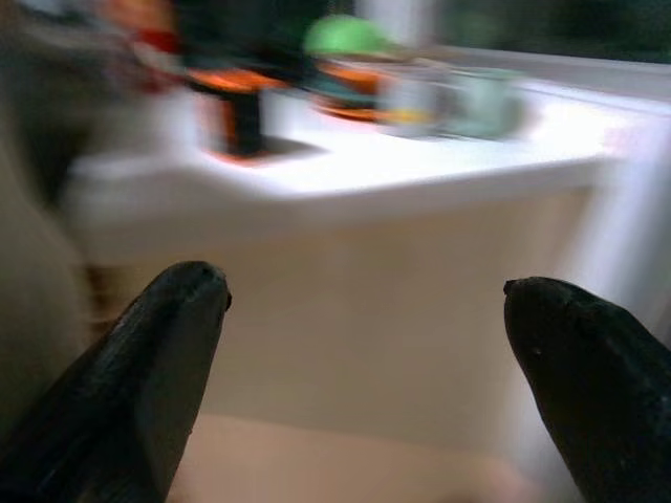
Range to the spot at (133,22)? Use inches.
The depth of the spot at (133,22) is 32.8 in.
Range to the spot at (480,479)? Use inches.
The depth of the spot at (480,479) is 33.4 in.
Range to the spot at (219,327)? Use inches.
The depth of the spot at (219,327) is 3.9 in.
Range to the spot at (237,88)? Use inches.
The depth of the spot at (237,88) is 16.5 in.
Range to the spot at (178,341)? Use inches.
The depth of the spot at (178,341) is 2.9 in.
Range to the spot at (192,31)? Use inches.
The depth of the spot at (192,31) is 34.3 in.
